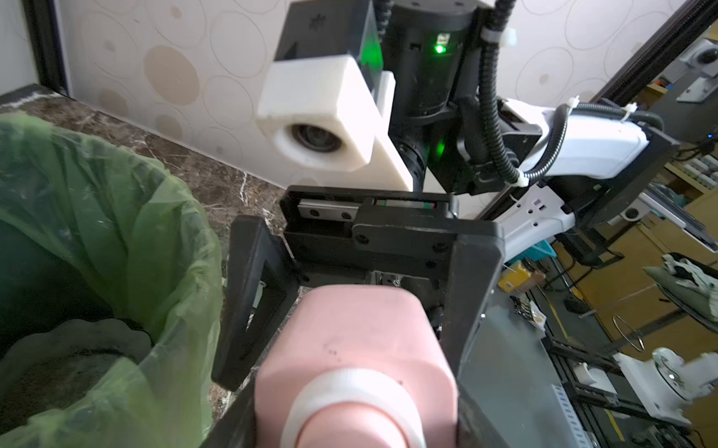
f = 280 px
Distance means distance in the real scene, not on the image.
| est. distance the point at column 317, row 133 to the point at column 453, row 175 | 6.2 inches |
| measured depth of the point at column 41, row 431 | 4.0 inches |
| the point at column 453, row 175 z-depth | 8.9 inches |
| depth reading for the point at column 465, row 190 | 9.0 inches |
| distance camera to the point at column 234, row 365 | 5.2 inches |
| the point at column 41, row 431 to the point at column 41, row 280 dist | 8.1 inches |
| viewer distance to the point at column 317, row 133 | 3.8 inches |
